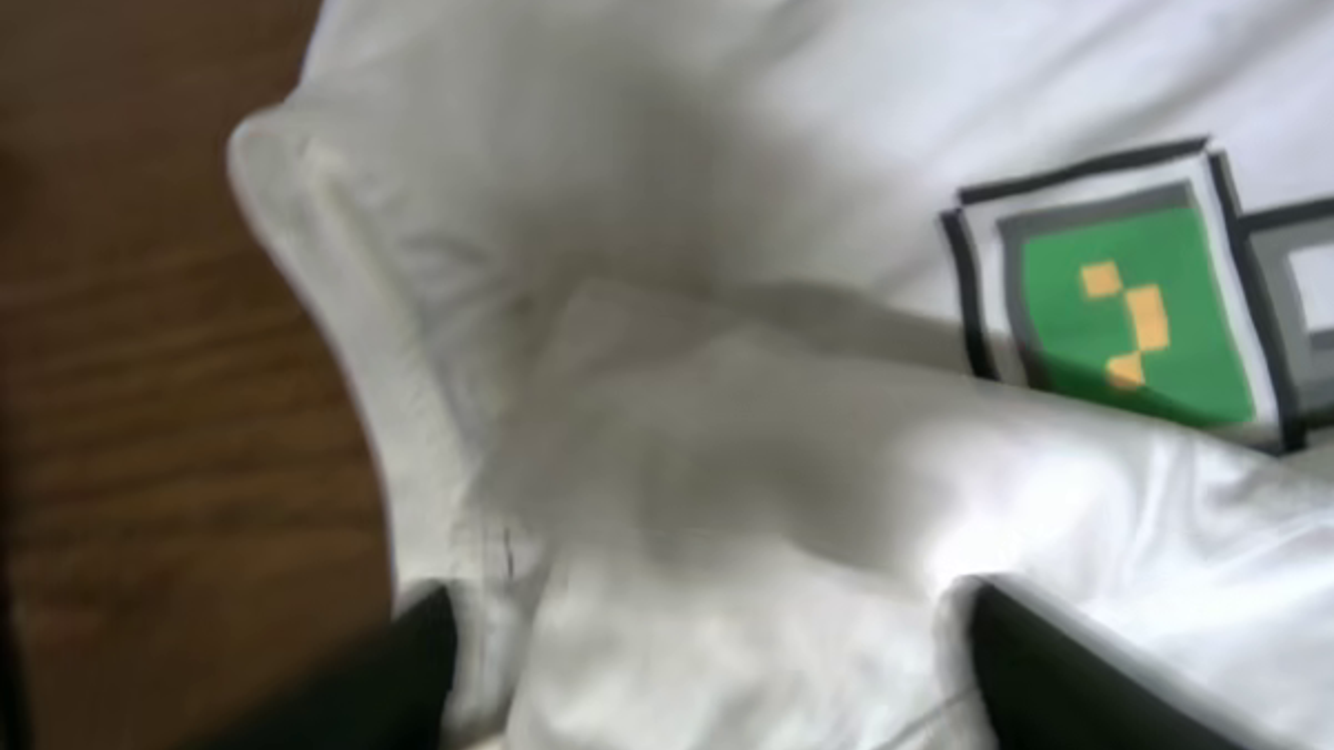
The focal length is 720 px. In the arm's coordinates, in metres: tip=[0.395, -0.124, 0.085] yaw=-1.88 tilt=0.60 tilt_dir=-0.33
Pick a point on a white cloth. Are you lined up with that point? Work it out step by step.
White cloth: at (698, 127)
Spot straight below the gripper: (705, 544)
Offset right in the picture ≈ -0.003 m
Offset up in the picture ≈ 0.112 m
Picture right, in the arm's axes = (cos(yaw), sin(yaw)) = (cos(-1.88), sin(-1.88)) = (-0.304, -0.953)
Picture up, in the arm's axes = (-sin(yaw), cos(yaw)) = (0.953, -0.304)
Move = offset right × picture right + offset up × picture up = -0.003 × (-0.304, -0.953) + 0.112 × (0.953, -0.304) = (0.108, -0.031) m
Goal = tip + move = (0.395, -0.124) + (0.108, -0.031) = (0.503, -0.155) m
Length of the move = √(0.108² + (-0.031)²) = 0.112 m
Lined up (within 0.02 m)? 0.112 ≥ 0.02, so no
